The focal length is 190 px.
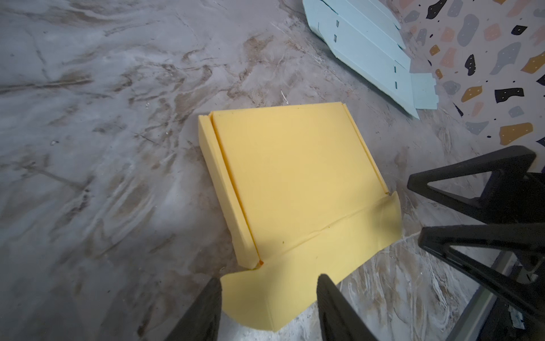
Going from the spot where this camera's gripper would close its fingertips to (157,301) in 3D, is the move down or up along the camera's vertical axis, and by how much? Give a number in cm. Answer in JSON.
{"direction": "down", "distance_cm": 2.3}

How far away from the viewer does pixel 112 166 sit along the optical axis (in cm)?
13.8

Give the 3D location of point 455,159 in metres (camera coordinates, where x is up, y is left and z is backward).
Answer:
(0.036, -0.359, -0.370)

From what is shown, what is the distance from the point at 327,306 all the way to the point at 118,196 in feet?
0.48

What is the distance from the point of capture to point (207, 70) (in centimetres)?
19.8

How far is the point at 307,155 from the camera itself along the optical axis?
160 millimetres

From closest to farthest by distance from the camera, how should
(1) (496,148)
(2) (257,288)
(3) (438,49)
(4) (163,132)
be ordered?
(2) (257,288)
(4) (163,132)
(1) (496,148)
(3) (438,49)

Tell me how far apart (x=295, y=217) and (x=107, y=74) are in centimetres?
18.5

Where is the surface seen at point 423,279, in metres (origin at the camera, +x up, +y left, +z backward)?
(-0.113, -0.187, -0.232)

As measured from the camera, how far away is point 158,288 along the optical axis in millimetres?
127

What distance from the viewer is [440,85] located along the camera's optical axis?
0.46 m

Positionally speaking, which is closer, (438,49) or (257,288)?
(257,288)

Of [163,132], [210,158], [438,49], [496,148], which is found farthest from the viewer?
[438,49]

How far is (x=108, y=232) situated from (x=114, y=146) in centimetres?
5.9

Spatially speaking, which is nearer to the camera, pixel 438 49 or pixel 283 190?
pixel 283 190

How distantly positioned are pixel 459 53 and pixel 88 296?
2.588ft

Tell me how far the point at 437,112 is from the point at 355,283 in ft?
1.35

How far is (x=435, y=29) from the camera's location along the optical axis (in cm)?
51.6

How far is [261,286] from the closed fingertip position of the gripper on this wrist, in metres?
0.02

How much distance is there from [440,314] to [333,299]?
25.4 centimetres

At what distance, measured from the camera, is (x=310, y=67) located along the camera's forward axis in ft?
0.89

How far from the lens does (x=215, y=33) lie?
21.9cm

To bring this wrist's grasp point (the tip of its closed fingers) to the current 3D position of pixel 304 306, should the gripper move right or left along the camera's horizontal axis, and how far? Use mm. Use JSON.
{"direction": "right", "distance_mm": 24}

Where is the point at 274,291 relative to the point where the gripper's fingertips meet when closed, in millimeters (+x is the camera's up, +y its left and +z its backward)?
(-14, -4, -25)

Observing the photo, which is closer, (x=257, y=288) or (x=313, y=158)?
(x=257, y=288)

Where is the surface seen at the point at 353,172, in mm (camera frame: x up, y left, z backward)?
(5, -78, -177)

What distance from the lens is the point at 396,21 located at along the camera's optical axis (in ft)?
1.53
